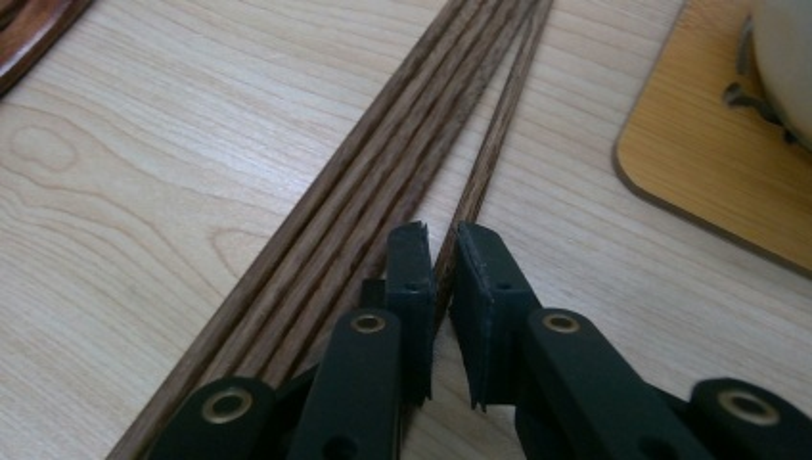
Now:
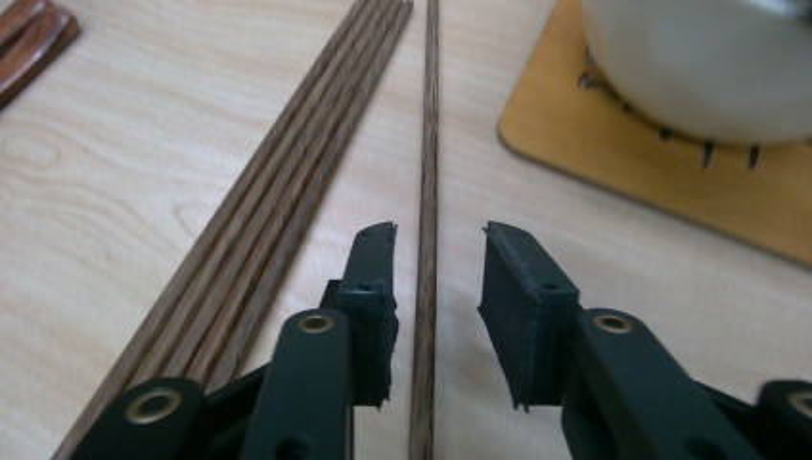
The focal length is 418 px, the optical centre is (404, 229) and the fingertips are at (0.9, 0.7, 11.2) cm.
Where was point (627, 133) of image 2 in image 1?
[788, 173]
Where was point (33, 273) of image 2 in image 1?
[47, 304]
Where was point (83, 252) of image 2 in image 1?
[104, 282]
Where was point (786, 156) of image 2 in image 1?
out of view
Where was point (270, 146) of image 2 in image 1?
[340, 167]
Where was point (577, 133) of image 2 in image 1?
[720, 169]
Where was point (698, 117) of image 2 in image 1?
out of view
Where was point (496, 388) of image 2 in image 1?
out of view
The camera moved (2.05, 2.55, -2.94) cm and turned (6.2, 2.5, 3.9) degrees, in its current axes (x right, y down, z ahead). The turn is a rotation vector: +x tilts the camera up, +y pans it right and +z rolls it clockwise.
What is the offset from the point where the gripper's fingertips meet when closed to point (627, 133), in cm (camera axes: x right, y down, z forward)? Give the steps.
Same point in image 1: (788, 173)
Lens distortion: small
With the camera's turn undone = (788, 173) rotated by (-6.2, -2.5, -3.9) degrees = (749, 196)
Disparity in x = 749 - 627 = 122 px
Pixels from centre = 749 - 404 = 345 px
Depth = (focal length * move right - pixels from centre * move ahead) / disparity = (418 * 2.05 - 345 * (-2.94)) / 122 = (856.9 - (-1014.3)) / 122 = 1871.2 / 122 = 15.3 cm
Right of the camera = (x - centre x) * depth / focal length = (627 - 404) * 15.3 / 418 = 8.2 cm
Down from the camera = (y - centre y) * depth / focal length = (133 - 229) * 15.3 / 418 = -3.5 cm
Offset = (right, down, depth) - fingertips = (8.2, -3.5, 15.3) - (0.9, 0.7, 11.2) = (7.3, -4.2, 4.1) cm
Is that point where the fingertips would close? no
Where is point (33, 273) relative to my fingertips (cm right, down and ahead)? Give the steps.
Same point in image 1: (47, 304)
Lens distortion: small
With the camera's turn undone = (47, 304) rotated by (-6.2, -2.5, -3.9) degrees = (11, 383)
Disparity in y = 383 - 273 = 110 px
Pixels from centre = 383 - 229 = 154 px
Depth = (focal length * move down - pixels from centre * move ahead) / disparity = (418 * 2.55 - 154 * (-2.94)) / 110 = (1065.9 - (-452.76)) / 110 = 1518.66 / 110 = 13.8 cm
Right of the camera ≈ -12.4 cm
Down from the camera ≈ 1.5 cm
Offset = (right, down, depth) - fingertips = (-12.4, 1.5, 13.8) - (0.9, 0.7, 11.2) = (-13.3, 0.8, 2.6) cm
Is that point where the fingertips would close? no
